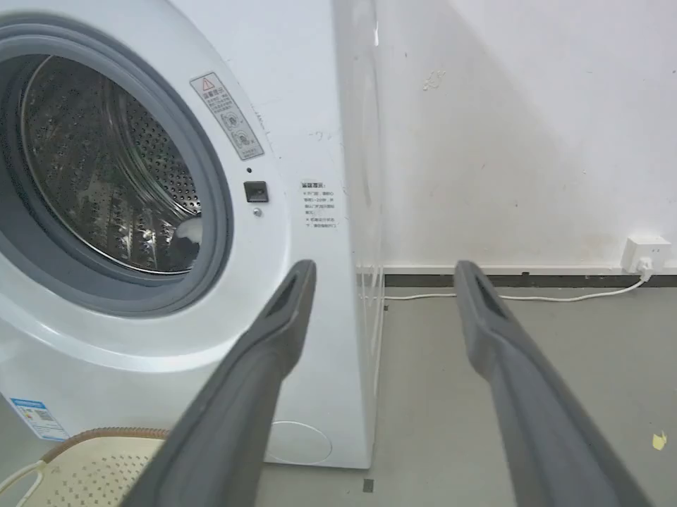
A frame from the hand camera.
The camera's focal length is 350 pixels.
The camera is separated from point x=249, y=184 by 35 centimetres.
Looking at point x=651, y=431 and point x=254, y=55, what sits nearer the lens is point x=254, y=55.
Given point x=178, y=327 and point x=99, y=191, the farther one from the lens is point x=99, y=191.
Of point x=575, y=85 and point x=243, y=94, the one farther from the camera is point x=575, y=85.
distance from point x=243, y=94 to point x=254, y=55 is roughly 3 centimetres
